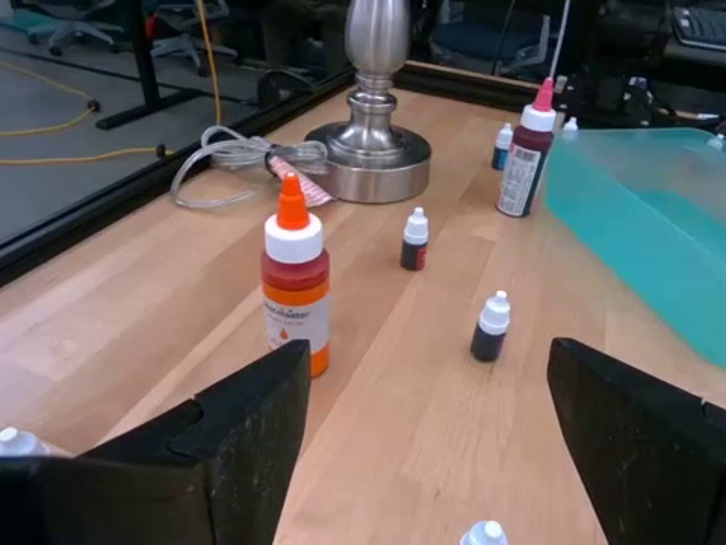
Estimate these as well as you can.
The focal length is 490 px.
(1) Can you tell me the distance from the gripper's fingers to the orange-topped bottle seen at 292,256?
Solution: The fingertips are 13.8 centimeters from the orange-topped bottle seen at 292,256.
(2) Q: how far are the fingertips from the tiny bottle seen at 418,224?
Solution: About 25.5 centimeters from the tiny bottle seen at 418,224.
(3) For alignment with the pink-topped bottle seen at 531,143, how should the TCP move sideways and vertically in the tool frame?
Solution: Needs 10.8 centimeters to the right and 2.2 centimeters up to point at the pink-topped bottle seen at 531,143.
